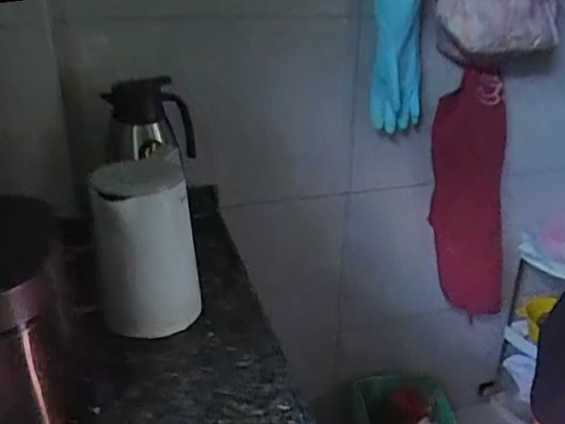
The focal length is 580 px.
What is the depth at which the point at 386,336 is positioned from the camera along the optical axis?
159.6cm

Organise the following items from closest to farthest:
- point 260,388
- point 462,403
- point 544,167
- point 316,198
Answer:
point 260,388, point 316,198, point 544,167, point 462,403

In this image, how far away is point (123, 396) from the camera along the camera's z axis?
0.763 metres

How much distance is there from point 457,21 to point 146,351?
85.7 cm

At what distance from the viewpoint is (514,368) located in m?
1.673

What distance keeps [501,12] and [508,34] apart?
47 mm

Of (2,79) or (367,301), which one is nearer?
(2,79)

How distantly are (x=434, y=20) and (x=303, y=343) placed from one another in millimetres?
828

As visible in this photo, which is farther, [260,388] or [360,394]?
[360,394]

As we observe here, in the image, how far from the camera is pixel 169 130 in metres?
0.932

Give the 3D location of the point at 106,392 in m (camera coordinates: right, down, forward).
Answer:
(-0.226, 0.232, 0.760)

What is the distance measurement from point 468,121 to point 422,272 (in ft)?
1.492

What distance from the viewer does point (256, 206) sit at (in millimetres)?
1271

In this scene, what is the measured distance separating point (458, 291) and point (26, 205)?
111.5 cm

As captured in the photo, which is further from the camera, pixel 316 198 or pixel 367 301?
pixel 367 301

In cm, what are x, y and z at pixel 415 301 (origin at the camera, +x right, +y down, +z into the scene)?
(37.3, 25.0, 160.5)

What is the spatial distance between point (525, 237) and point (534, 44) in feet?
1.599

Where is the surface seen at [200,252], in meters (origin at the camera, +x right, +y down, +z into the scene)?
(-0.174, 0.086, 1.246)

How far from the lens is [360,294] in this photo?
59.32 inches

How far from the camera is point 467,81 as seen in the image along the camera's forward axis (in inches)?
50.36

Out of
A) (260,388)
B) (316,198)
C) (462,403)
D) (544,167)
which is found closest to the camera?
(260,388)

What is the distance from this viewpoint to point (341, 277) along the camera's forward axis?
1444 millimetres

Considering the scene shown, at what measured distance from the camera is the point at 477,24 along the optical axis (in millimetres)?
1120
